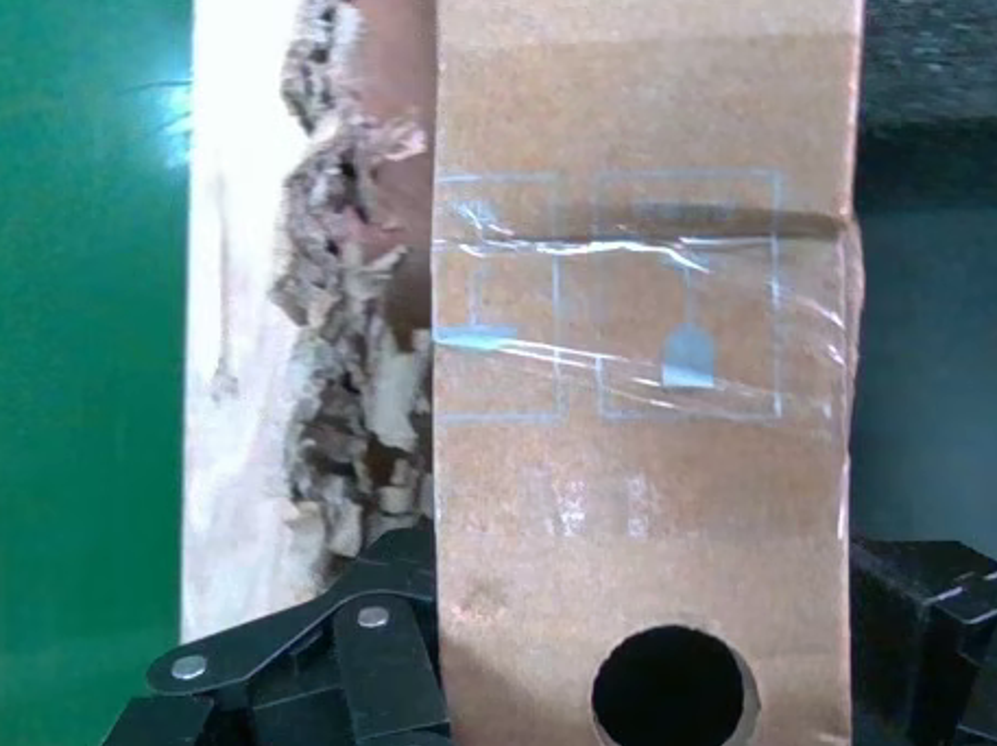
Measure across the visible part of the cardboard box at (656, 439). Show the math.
Actual size ≈ 5.3 cm
Endpoints: (435, 438), (846, 441)
Apparent size = √((846 - 435)² + (441 - 438)²) = 411 px
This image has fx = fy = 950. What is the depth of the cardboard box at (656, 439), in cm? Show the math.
Distance from the camera = focal length · actual size / apparent size = 950 · 5.3 / 411 = 12.3 cm
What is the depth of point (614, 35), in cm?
11.9
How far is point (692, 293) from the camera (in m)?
0.12
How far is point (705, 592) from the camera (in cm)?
12.2
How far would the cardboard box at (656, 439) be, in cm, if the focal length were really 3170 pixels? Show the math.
Distance from the camera = focal length · actual size / apparent size = 3170 · 5.3 / 411 = 40.9 cm
